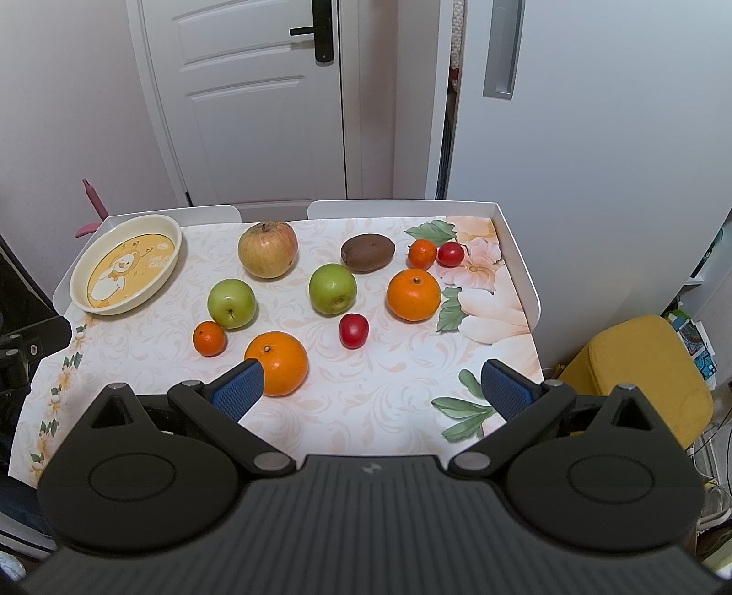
### Say whether the surface at column 454, row 354 sits closer to the lens than the surface at column 342, row 116 does.
yes

### I'd like the distance from the camera to the surface at column 594, row 221. Use cm. Say it as you would aloud.
fifty-eight centimetres

### Find the distance between the surface at column 584, row 154 and the camera. Use cm. Say it as you would aloud.
forty-seven centimetres

### Between the surface at column 195, row 169 and the surface at column 576, row 408, which is nearer the lens?
the surface at column 576, row 408

### Now find how far the surface at column 195, row 169 is from the surface at column 576, row 408. Use cm. Say it as you would aloud.
one hundred sixty-two centimetres

### Report the depth value at the surface at column 279, row 362. Use cm. Say it as you would aloud.
twenty-nine centimetres

### I'm wondering how far the surface at column 584, row 154 is from the surface at column 342, row 116. Use cm. Say it as you would aloud.
ninety-seven centimetres

